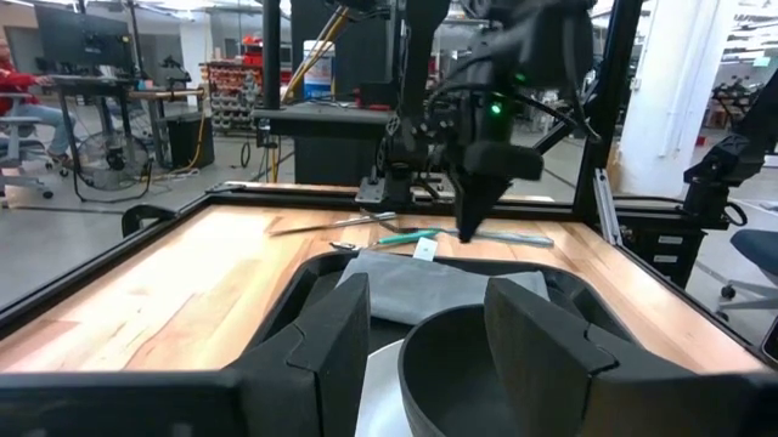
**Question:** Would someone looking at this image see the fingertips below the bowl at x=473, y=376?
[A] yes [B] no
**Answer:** B

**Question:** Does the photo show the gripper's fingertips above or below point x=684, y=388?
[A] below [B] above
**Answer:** B

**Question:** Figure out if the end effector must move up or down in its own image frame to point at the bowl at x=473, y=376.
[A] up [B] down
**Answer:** B

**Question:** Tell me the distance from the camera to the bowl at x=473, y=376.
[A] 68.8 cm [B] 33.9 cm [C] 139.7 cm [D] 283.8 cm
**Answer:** B

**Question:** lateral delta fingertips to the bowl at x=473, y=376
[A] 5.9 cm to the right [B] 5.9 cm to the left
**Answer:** A

